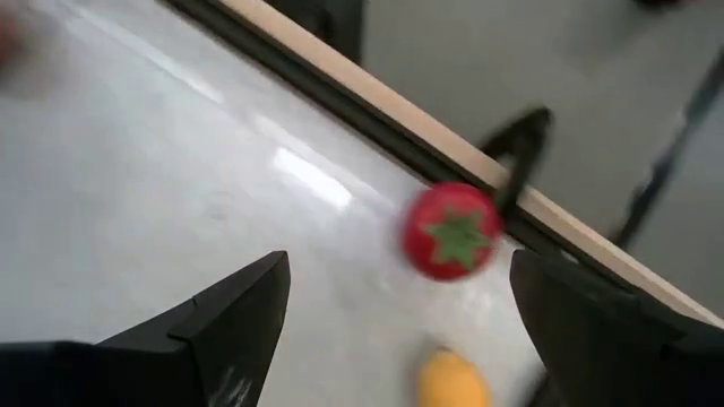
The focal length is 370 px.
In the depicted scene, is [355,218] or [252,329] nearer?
[252,329]

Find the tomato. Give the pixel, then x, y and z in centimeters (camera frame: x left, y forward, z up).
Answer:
[454, 231], at (-5.7, 23.9, -1.7)

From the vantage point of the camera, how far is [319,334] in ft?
0.95

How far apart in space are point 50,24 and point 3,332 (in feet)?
0.81

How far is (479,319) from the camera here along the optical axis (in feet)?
0.97

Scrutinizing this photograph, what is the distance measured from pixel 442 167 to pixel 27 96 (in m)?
0.34

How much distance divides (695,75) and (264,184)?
120.8 cm

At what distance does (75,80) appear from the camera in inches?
11.70

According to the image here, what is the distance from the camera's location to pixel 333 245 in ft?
0.98

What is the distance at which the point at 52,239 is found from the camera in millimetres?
287

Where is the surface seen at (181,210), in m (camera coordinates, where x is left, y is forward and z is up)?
(0.149, 0.295, -0.004)

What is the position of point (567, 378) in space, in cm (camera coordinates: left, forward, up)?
(-4.5, 8.1, -3.9)

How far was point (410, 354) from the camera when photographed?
0.959 feet

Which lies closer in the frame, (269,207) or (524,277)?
(524,277)

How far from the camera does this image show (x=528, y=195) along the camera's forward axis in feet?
0.95

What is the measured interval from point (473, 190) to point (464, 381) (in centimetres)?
13.1

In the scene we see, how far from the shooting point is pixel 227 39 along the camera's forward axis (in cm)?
30.4
